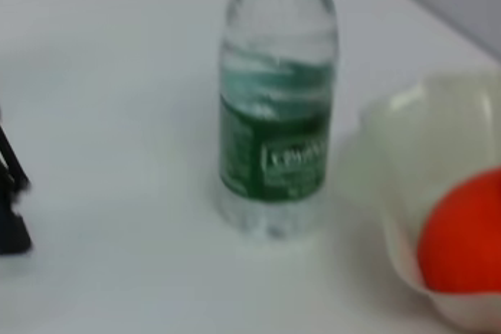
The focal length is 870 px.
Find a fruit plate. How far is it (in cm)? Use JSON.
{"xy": [452, 127], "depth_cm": 50.7}
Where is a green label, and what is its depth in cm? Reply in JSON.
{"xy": [274, 160], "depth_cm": 44.7}
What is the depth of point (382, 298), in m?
0.446
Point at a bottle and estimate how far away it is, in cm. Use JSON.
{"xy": [280, 45], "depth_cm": 41.6}
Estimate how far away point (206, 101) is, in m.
0.597
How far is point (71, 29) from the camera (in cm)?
68.3
